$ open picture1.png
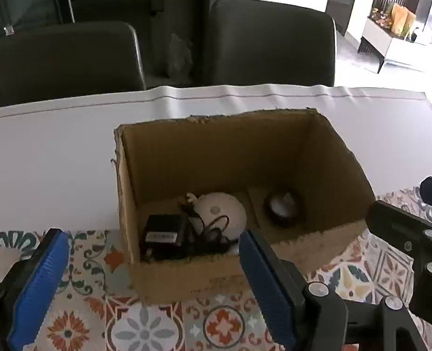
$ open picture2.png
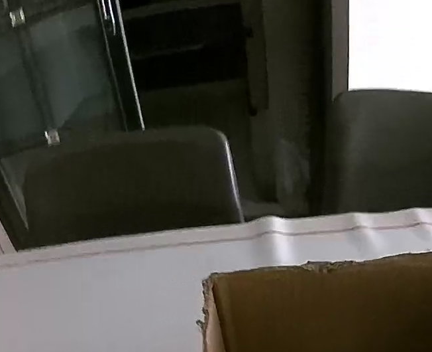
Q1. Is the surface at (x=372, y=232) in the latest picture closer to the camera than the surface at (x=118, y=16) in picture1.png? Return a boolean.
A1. True

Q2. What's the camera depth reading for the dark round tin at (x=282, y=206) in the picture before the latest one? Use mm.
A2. 374 millimeters

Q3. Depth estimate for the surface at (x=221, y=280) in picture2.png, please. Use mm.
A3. 290 millimeters

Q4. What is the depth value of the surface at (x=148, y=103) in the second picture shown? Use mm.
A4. 3164 millimeters

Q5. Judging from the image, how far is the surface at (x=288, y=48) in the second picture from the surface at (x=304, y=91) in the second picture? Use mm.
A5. 191 millimeters

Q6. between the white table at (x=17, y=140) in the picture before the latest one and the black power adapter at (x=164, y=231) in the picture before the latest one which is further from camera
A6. The white table

